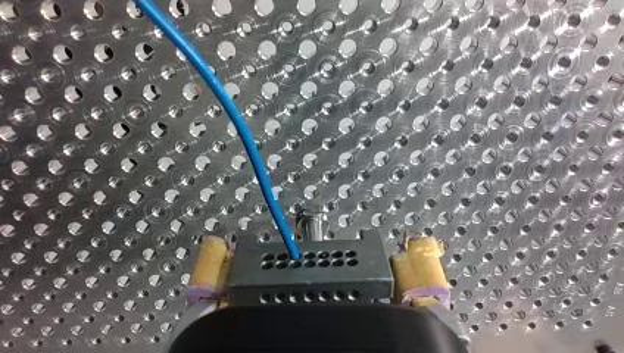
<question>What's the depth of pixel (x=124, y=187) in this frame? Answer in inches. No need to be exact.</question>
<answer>Estimated at 10 in.</answer>
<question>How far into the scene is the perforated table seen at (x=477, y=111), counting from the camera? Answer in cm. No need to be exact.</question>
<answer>24 cm or so.</answer>
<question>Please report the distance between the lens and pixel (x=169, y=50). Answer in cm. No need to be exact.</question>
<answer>I'd say 22 cm.</answer>
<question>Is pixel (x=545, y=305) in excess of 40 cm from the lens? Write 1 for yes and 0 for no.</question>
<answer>0</answer>
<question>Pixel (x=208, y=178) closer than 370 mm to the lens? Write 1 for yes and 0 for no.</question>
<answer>1</answer>
